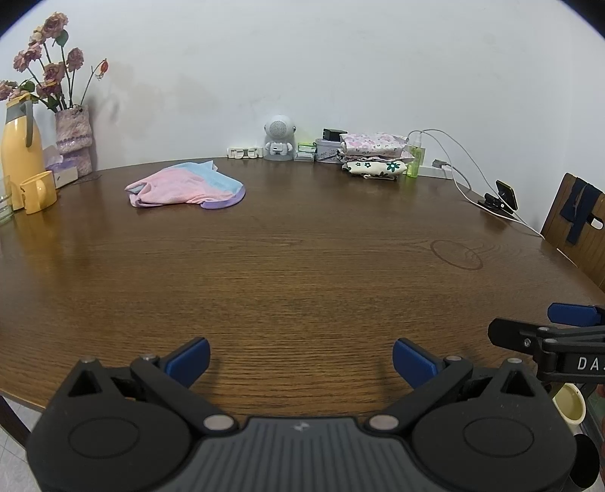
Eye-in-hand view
Tell me the distance from the viewpoint to the spot at (x=223, y=232). (in centimetres)
Maybe 34.0 centimeters.

how far behind the spot at (x=469, y=445), depth-wise, is the spot at (x=168, y=364)? (in centimetres)
Approximately 5.2 centimeters.

The spot at (x=83, y=292) and the spot at (x=337, y=48): which is further from the camera?
The more distant is the spot at (x=337, y=48).

I'd like to know how much farther the spot at (x=398, y=121) is than the spot at (x=318, y=365) from where the camera is. (in centimetres)
57.5 centimeters.

